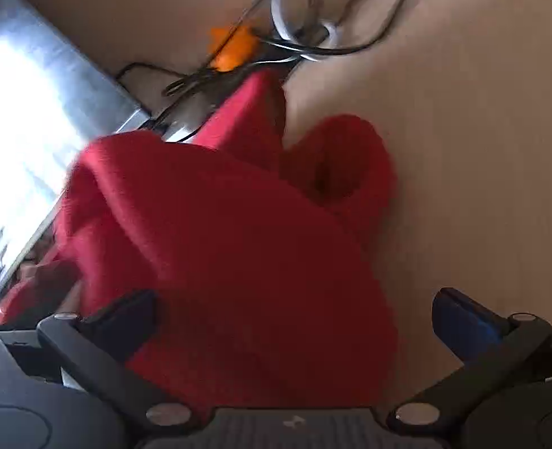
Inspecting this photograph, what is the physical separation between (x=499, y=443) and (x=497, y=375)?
0.062ft

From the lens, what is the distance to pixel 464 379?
0.065 metres

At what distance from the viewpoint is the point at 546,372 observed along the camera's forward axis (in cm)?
7.4

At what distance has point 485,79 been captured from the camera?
22.7cm

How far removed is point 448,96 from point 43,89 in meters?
0.390

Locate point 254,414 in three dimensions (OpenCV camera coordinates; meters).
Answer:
(-0.003, 0.028, 0.059)

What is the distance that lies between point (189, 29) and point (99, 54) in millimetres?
129

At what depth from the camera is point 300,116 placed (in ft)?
1.176

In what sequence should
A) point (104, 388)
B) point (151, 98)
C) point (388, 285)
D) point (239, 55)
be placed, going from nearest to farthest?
point (104, 388) < point (388, 285) < point (239, 55) < point (151, 98)

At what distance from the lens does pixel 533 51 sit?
0.676ft

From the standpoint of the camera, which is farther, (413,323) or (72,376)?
(413,323)

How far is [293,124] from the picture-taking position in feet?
1.180

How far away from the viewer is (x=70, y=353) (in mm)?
72

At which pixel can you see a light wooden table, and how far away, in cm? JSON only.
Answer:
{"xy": [542, 149], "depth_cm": 18.0}

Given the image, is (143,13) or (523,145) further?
(143,13)

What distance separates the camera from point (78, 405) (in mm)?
58

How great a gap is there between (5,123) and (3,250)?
0.311 meters

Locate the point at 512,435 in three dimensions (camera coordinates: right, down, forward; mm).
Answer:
(32, 30, 49)
